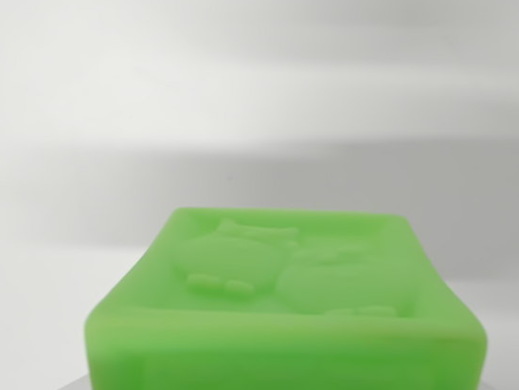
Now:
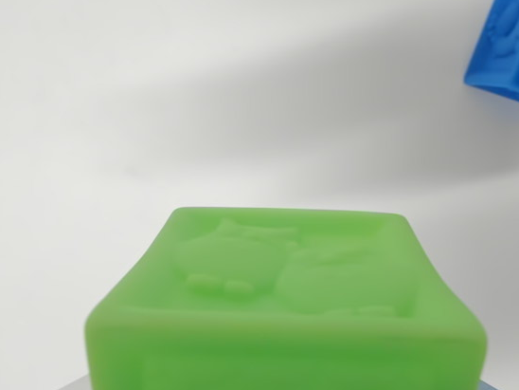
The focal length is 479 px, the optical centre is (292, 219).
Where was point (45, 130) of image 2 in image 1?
out of view
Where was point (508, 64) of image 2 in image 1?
out of view
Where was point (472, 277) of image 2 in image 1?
out of view
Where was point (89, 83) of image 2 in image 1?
out of view
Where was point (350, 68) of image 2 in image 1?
out of view
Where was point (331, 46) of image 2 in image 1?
out of view
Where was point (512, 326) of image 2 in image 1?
out of view
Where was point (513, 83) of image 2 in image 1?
out of view
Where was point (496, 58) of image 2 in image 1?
out of view
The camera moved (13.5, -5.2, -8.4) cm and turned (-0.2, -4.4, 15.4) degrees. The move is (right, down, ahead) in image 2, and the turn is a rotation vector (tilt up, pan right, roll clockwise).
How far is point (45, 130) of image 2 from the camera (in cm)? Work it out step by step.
In image 1: out of view, so can't triangulate
Depth by eye ~ 24.6 cm
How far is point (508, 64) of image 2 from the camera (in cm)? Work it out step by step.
In image 1: out of view, so can't triangulate
Depth by eye ~ 19.7 cm
